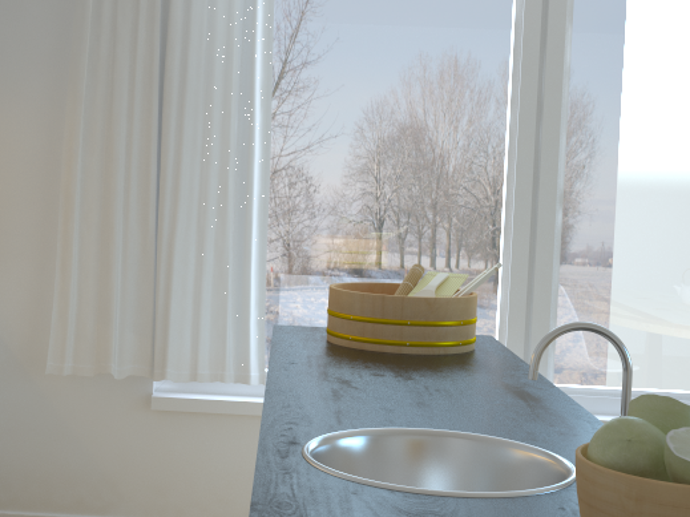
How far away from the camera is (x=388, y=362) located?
2701 mm

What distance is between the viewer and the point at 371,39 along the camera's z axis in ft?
14.2

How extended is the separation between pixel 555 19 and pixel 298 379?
94.2 inches

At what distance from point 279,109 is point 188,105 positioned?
379 millimetres

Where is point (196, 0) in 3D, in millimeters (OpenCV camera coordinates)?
(-528, -917, 4124)

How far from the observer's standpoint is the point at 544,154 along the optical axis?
172 inches

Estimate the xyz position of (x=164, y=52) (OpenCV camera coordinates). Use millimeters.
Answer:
(-651, -743, 4182)

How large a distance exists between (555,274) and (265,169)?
113 centimetres

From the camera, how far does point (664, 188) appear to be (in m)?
4.42

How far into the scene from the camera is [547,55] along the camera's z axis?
434 cm

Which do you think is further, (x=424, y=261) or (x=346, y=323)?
(x=424, y=261)

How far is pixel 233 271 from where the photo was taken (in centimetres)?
422

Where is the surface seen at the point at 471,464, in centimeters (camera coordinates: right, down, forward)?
(20, 33, 194)

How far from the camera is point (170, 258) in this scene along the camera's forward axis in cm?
414

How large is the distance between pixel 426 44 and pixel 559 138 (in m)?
0.59

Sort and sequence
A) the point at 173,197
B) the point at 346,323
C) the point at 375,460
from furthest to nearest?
the point at 173,197, the point at 346,323, the point at 375,460

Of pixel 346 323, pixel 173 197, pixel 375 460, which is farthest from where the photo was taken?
pixel 173 197

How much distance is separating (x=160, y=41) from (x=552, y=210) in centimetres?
155

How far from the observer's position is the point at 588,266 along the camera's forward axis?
174 inches

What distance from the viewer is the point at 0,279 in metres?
4.24

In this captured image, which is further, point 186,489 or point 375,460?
point 186,489

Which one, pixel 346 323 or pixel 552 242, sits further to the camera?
pixel 552 242

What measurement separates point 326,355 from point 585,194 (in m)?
1.96
